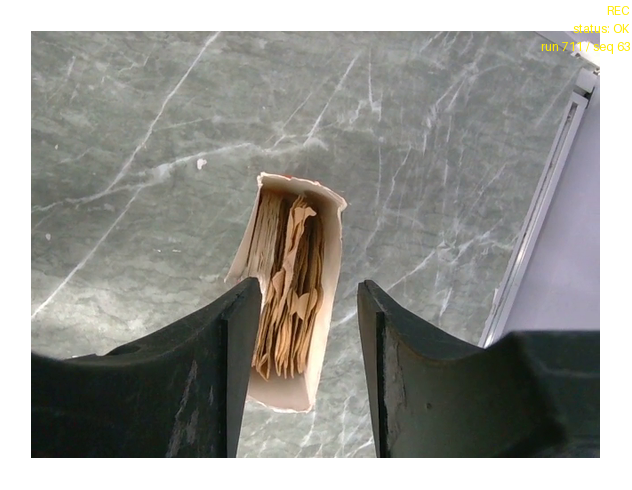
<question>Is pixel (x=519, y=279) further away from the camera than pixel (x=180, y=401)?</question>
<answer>yes</answer>
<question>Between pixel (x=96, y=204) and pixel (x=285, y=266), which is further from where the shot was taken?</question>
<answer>pixel (x=96, y=204)</answer>
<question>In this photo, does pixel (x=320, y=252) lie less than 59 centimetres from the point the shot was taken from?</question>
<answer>yes</answer>
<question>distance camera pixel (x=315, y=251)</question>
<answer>23.9 centimetres</answer>
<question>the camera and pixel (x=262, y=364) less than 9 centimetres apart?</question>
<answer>no</answer>
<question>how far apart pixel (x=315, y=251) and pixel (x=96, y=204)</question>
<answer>20.2 centimetres</answer>
